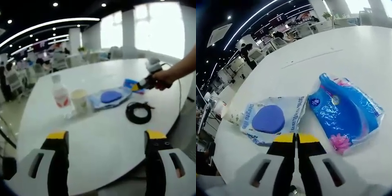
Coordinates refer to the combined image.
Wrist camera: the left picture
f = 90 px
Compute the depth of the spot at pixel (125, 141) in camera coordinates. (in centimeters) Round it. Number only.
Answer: 23
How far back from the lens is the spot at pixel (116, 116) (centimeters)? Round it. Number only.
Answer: 32
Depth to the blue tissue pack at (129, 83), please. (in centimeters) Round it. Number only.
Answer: 48
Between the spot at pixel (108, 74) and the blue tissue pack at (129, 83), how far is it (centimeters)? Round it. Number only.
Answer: 30
